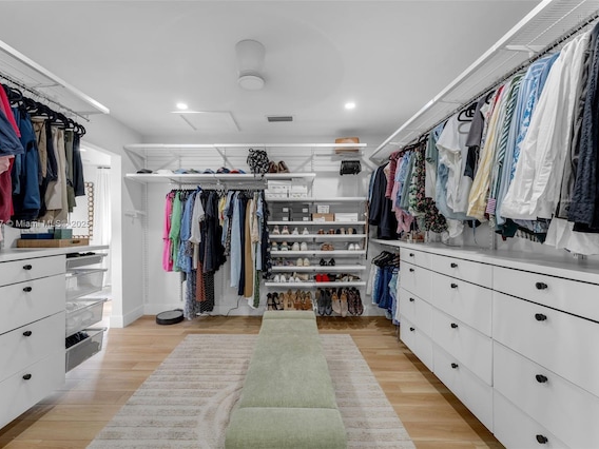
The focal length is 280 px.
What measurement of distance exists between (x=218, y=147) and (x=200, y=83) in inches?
41.5

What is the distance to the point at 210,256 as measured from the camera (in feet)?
10.9

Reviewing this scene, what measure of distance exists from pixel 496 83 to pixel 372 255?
100 inches

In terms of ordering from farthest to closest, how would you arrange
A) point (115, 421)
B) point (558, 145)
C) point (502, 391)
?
1. point (115, 421)
2. point (502, 391)
3. point (558, 145)

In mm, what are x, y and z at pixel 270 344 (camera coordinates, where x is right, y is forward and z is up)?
(-183, 1723, -747)

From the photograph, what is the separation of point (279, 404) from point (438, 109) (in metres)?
2.81

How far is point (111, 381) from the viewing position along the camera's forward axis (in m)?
2.19

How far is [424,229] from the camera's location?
2524 mm

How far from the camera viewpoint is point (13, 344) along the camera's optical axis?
5.15ft

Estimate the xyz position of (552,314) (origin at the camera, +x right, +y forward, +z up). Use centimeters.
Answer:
(107, 119, -38)

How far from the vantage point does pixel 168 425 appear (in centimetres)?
169

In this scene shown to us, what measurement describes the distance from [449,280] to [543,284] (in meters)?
0.72

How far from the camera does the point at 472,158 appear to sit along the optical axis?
1774mm

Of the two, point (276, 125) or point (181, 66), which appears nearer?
point (181, 66)

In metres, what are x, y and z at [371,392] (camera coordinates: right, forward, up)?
(0.53, 2.05, -1.24)

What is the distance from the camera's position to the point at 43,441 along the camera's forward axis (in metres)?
1.58

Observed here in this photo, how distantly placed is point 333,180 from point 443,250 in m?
2.09

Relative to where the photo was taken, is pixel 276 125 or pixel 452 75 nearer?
pixel 452 75

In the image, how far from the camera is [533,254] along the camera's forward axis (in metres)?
1.82

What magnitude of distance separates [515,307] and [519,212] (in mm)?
502

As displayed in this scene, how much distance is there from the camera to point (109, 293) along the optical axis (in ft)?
16.3

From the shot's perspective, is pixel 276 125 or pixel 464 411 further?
pixel 276 125

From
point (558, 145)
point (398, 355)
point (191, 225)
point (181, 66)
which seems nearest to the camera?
point (558, 145)
